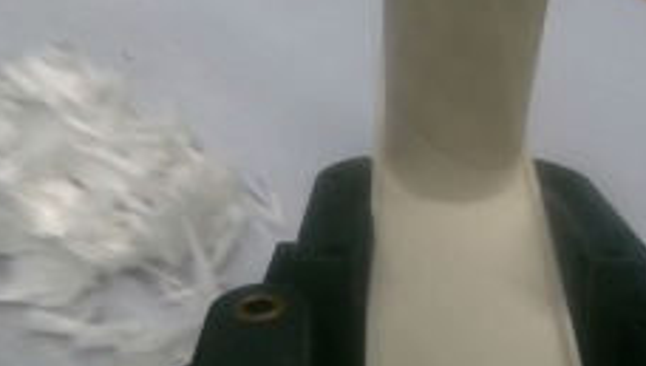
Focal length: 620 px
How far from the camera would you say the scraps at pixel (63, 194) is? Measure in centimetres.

22.8

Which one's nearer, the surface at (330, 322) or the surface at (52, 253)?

surface at (330, 322)

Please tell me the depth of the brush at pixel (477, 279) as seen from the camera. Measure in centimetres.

8.5

